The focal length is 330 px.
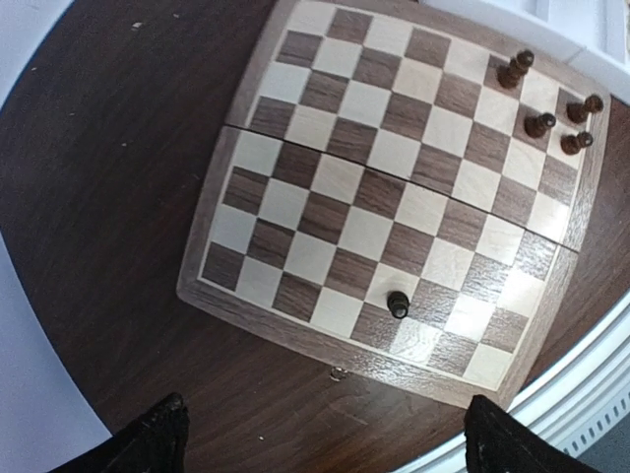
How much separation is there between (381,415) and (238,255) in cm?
17.9

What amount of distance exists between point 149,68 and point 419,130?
0.877 ft

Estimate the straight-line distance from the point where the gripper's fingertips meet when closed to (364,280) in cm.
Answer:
14.0

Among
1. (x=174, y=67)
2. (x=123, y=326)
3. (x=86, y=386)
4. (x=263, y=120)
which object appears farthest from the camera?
(x=86, y=386)

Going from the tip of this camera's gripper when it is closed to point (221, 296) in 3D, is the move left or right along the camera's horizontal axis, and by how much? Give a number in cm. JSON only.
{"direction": "left", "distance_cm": 8.0}

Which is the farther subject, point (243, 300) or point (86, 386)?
point (86, 386)

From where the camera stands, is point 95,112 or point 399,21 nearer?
point 399,21

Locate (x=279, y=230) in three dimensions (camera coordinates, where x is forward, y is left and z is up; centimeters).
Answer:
(23.4, 3.2, 1.1)

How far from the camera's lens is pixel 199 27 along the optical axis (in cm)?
25.8

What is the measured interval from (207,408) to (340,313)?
17.6cm

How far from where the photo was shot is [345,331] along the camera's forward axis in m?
0.232

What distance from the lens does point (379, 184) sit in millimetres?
220

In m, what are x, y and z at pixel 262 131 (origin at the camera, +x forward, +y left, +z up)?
(0.230, 0.045, 0.083)

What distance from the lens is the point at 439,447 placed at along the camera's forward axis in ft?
0.826

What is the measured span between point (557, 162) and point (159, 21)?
39.1 cm

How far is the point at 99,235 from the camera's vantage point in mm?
291

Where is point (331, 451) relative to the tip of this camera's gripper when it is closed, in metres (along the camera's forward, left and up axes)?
(0.175, -0.006, -0.138)

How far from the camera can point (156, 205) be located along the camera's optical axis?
0.907 feet

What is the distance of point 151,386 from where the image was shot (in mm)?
295

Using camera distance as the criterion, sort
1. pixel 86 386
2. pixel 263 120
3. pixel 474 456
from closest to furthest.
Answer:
pixel 474 456 < pixel 263 120 < pixel 86 386

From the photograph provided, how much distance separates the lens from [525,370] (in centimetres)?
21.2

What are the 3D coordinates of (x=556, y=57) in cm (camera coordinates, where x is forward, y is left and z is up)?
(20.0, -19.5, 15.8)

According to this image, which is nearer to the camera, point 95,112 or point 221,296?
point 221,296

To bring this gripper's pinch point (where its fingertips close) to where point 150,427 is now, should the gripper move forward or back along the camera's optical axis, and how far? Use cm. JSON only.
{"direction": "back", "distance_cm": 2.3}

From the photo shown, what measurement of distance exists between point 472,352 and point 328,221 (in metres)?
0.143

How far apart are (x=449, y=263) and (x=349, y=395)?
0.454 feet

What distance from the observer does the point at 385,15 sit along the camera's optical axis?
209 millimetres
